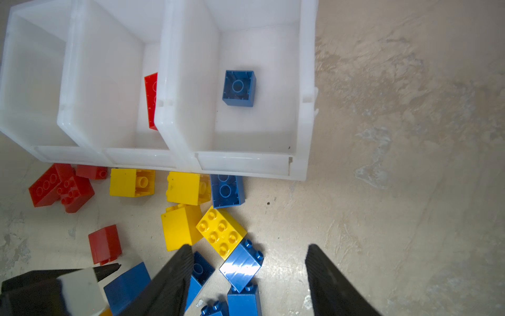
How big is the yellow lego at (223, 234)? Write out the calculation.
Physical span ≈ 4.8 cm
Edge pixels: (204, 215), (236, 246)
Apparent span = sqrt((236 - 204)^2 + (246 - 215)^2) = 45 px
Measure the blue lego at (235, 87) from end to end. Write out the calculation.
Physical span ≈ 3.6 cm
Edge pixels: (224, 86), (255, 89)
Apparent span = sqrt((255 - 224)^2 + (89 - 86)^2) = 31 px
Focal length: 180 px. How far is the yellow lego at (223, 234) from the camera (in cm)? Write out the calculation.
Depth = focal length * physical span / apparent span = 180 * 4.8 / 45 = 19.2 cm
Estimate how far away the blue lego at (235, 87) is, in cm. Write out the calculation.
Depth = focal length * physical span / apparent span = 180 * 3.6 / 31 = 20.9 cm
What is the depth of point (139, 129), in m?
0.252
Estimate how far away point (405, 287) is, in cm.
16.8
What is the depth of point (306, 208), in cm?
19.4
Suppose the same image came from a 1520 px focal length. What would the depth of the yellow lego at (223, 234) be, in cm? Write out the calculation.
Depth = focal length * physical span / apparent span = 1520 * 4.8 / 45 = 162.1 cm
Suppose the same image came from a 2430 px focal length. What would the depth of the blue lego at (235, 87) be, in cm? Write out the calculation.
Depth = focal length * physical span / apparent span = 2430 * 3.6 / 31 = 282.2 cm
